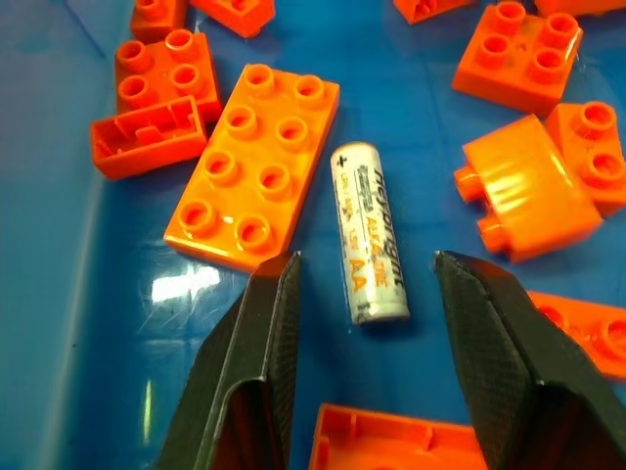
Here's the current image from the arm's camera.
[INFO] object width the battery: 1.4 cm
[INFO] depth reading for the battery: 9.8 cm
